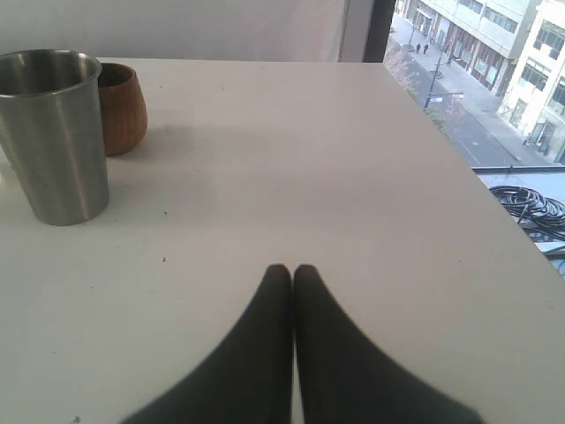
Estimate the distance from the camera to the spot at (66, 373). Roughly is fine.
=> 28 centimetres
Need depth of the spot at (60, 312) from the camera. Roughly is fine.
=> 32 centimetres
Compute the norm of the vector from the spot at (411, 131) to the spot at (522, 401). Roughly is fine.
=> 39 centimetres
how far is the spot at (66, 373) from the spot at (136, 268) in real life
Roughly is fine.
=> 10 centimetres
For the spot at (522, 401) and the spot at (166, 254), whose distance to the camera is larger?
=> The spot at (166, 254)
What's the spatial distance between the spot at (166, 254) and the spot at (60, 312)? Roughly is fine.
=> 9 centimetres
Give me the depth of the spot at (14, 56). Roughly is fine.
=> 36 centimetres
In this picture, how far from the camera is the spot at (136, 268)? Roughly is fine.
=> 36 centimetres
